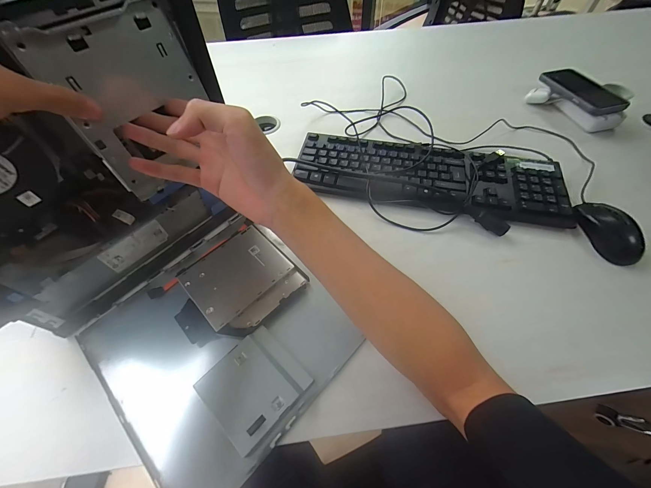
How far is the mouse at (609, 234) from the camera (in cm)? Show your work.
Edges: (590, 202), (632, 265)
True size ≈ 11.3 cm
Size in the image = √((632 - 590)² + (265 - 202)²) = 76 px
Focal length ≈ 280 px
Distance = focal length × true size / size in the image = 280 × 11.3 / 76 = 41.6 cm
